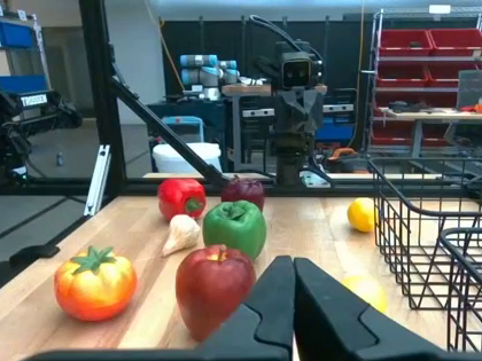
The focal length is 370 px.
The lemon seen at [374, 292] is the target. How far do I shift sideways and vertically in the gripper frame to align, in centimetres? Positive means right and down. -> (9.7, 14.1)
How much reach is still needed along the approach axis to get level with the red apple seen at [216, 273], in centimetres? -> 18.7
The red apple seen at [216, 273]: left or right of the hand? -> left
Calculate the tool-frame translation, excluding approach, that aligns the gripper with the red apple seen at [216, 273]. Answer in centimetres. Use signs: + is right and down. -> (-4.9, 11.0)
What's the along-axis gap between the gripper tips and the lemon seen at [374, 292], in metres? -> 0.205
